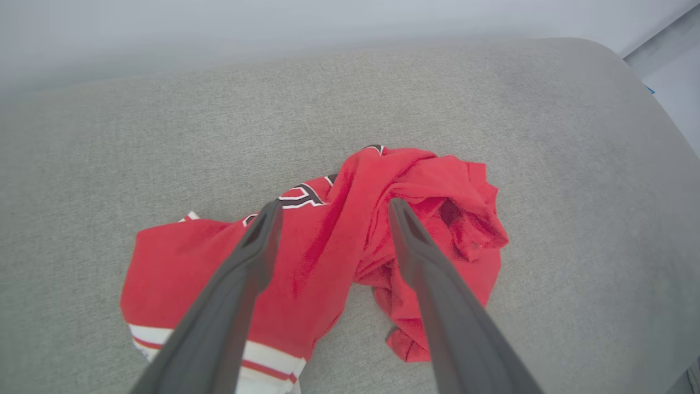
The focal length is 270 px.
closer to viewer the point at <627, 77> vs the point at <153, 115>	the point at <153, 115>
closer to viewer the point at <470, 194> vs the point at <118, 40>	the point at <470, 194>
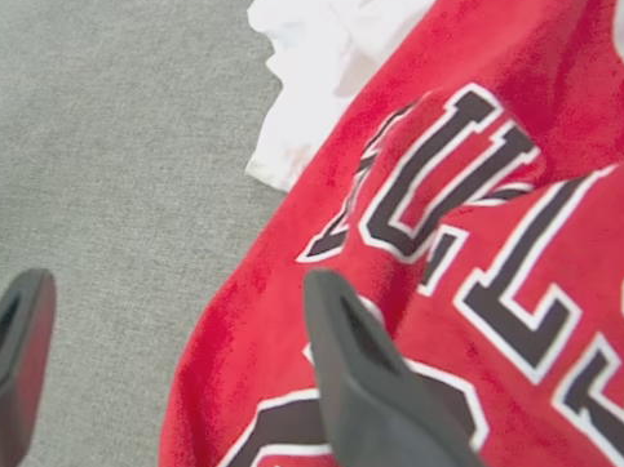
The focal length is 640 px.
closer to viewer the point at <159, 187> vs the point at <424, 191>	the point at <424, 191>
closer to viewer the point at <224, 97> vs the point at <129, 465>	the point at <129, 465>
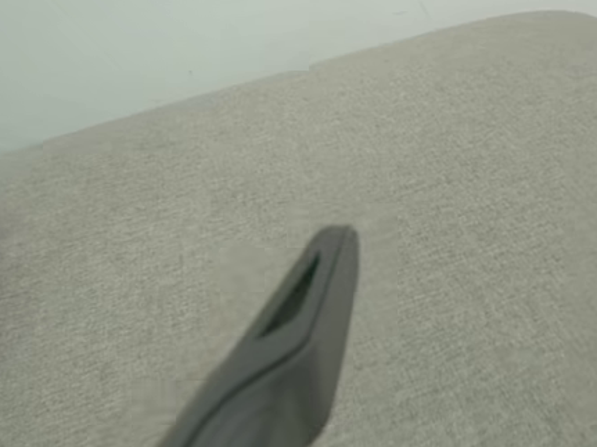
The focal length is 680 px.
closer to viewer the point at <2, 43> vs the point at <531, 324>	the point at <531, 324>
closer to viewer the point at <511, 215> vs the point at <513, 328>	the point at <513, 328>
